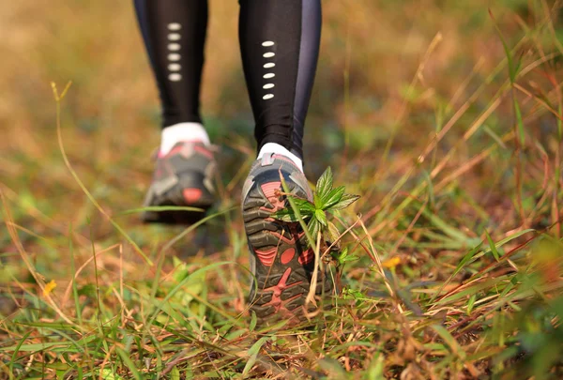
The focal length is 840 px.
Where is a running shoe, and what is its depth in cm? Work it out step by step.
Position in the image: (278, 242)
Endpoints: (268, 154), (285, 317)
Size in the image = sqrt((285 - 268)^2 + (317 - 154)^2) = 164 px
True size ≈ 21.3 cm
Depth = focal length * true size / size in the image = 840 * 21.3 / 164 = 109.1 cm
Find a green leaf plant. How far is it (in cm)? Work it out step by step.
Position in the image: (321, 213)
Endpoints: (316, 183), (339, 266)
Size in the image = sqrt((339 - 316)^2 + (266 - 183)^2) = 86 px
True size ≈ 10.7 cm
Depth = focal length * true size / size in the image = 840 * 10.7 / 86 = 104.5 cm
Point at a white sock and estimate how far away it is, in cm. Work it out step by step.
Position in the image: (182, 135)
Endpoints: (160, 140), (205, 130)
Size in the image = sqrt((205 - 160)^2 + (140 - 130)^2) = 46 px
True size ≈ 7.3 cm
Depth = focal length * true size / size in the image = 840 * 7.3 / 46 = 133.3 cm
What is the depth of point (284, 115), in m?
1.16
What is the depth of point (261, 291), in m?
1.11
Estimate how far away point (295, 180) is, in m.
1.07
